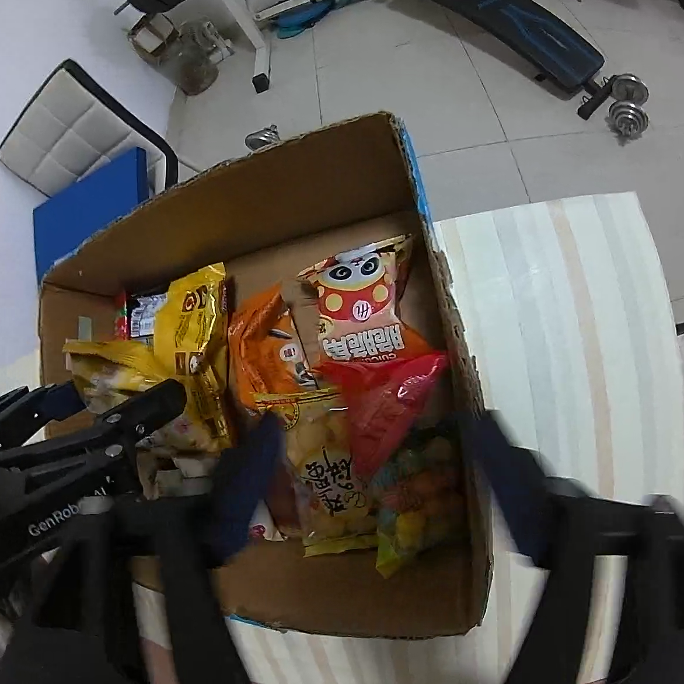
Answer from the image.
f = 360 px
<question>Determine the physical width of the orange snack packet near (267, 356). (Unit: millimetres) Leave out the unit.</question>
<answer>49</answer>
